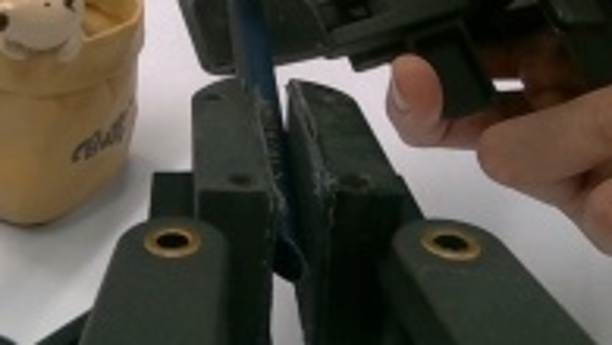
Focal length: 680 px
1. How far does the surface at 453,89 lie from the point of view of this shot in centimeters?
19.9 cm
2. Give me the range from the camera to the surface at 246,224. In centimeters, please.
8.1 cm
3. Say whether the surface at 393,214 sits closer to the lens than the surface at 180,142 does. Answer yes or no.
yes
4. The surface at 334,196 is how far from the camera in centimeters?
8.2 cm
5. Say whether the surface at 95,161 sits closer to the lens than the surface at 255,76 does. Answer yes or no.
no
6. distance from the surface at 255,76 to the surface at 95,161 in centimeters?
14.7 cm
7. What's the 3D distance the surface at 334,196 to the surface at 246,224 in centimeters?
1.1 cm
